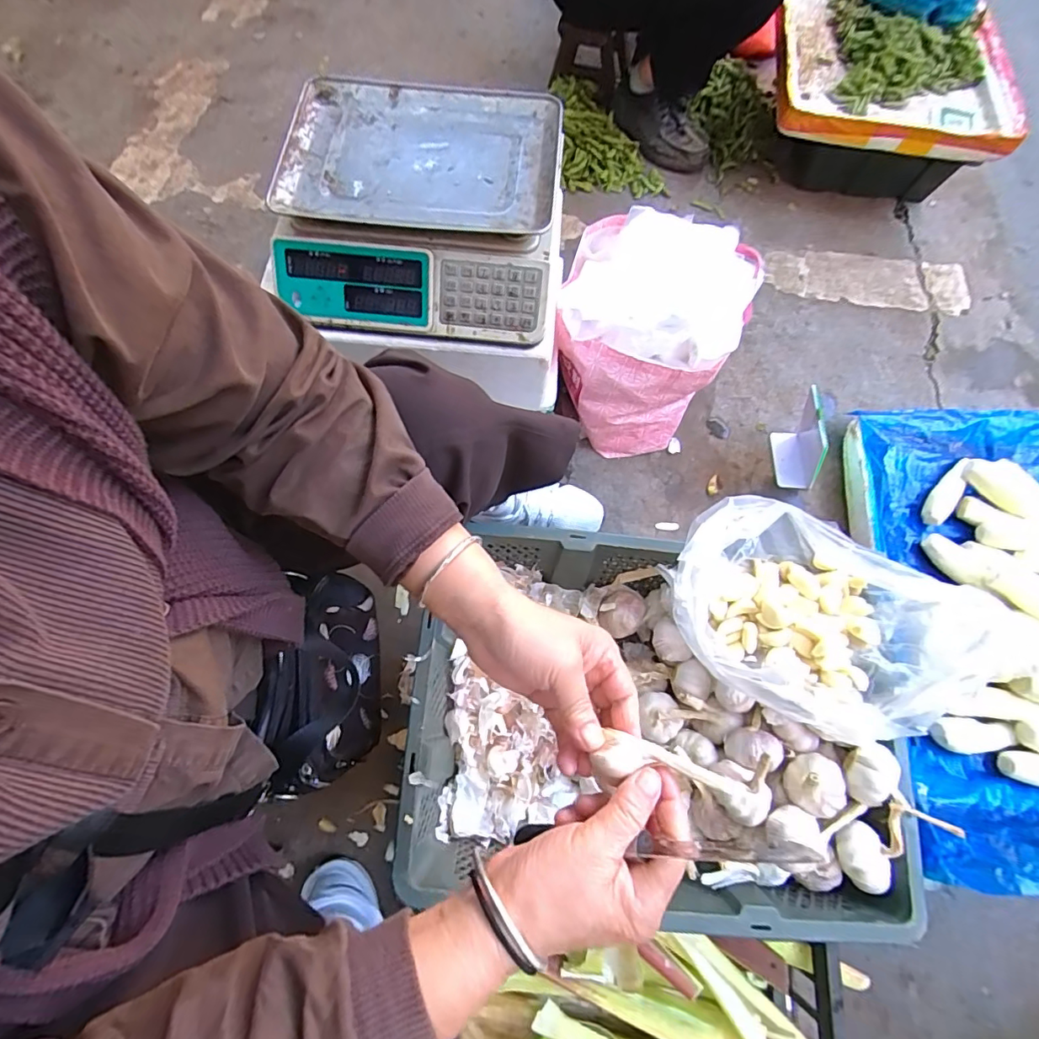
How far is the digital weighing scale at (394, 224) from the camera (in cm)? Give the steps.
Endpoints: (512, 89), (512, 406)
Physical size ~ 40.7 cm
Apparent size = 406 - 89 = 317 px
Focal length ~ 510 px
Distance = focal length * physical size / apparent size = 510 * 40.7 / 317 = 65.5 cm
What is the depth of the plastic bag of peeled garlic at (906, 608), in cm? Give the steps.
Endpoints: (699, 515), (1027, 667)
Physical size ~ 35.1 cm
Apparent size = sqrt((1027 - 699)**2 + (667 - 515)**2) = 362 px
Distance = focal length * physical size / apparent size = 510 * 35.1 / 362 = 49.5 cm
